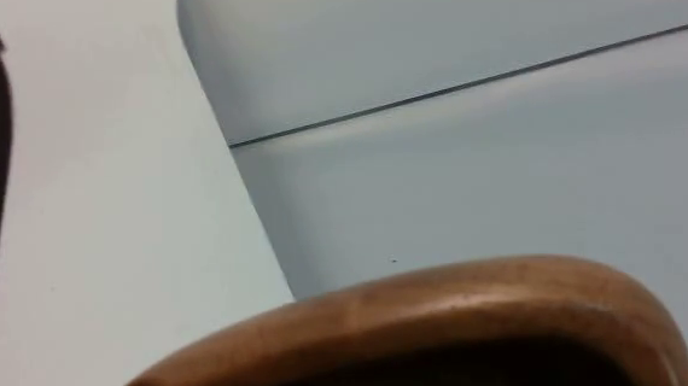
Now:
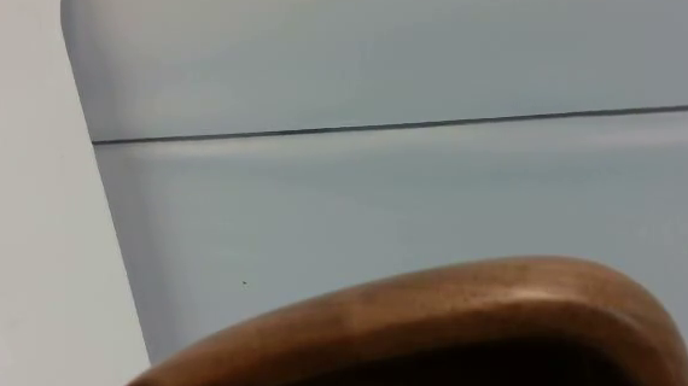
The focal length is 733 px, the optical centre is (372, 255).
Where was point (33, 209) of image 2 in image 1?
[182, 218]
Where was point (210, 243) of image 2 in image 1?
[354, 226]
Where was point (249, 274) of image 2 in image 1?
[396, 252]
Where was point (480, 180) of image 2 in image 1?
[634, 111]
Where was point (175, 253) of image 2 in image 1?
[322, 241]
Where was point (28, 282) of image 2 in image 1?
[188, 289]
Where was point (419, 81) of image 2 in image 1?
[547, 14]
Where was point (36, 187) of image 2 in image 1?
[182, 197]
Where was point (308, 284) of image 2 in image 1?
[458, 253]
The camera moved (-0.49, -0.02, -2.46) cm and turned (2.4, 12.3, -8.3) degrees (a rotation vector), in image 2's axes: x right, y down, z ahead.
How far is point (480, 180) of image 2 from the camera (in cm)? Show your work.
In image 1: (634, 111)
Lens distortion: small
Corrected for the turn = (634, 111) rotated by (-2.4, -12.3, 8.3) degrees = (481, 175)
Shift in y = 175 - 180 = -5 px, too small to triangulate
Depth by eye ≈ 49.5 cm
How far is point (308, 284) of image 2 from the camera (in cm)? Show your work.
In image 1: (458, 253)
Lens distortion: small
Corrected for the turn = (458, 253) rotated by (-2.4, -12.3, 8.3) degrees = (298, 285)
Shift in x = 298 - 308 = -10 px
Pixels from centre = 298 - 372 = -74 px
Depth = (focal length × move right - pixels from centre × move ahead) / shift = (733 × (-0.49) - (-74) × (-2.46)) / (-10) = (-359.17 - 182.04) / (-10) = -541.21 / (-10) = 54.1 cm
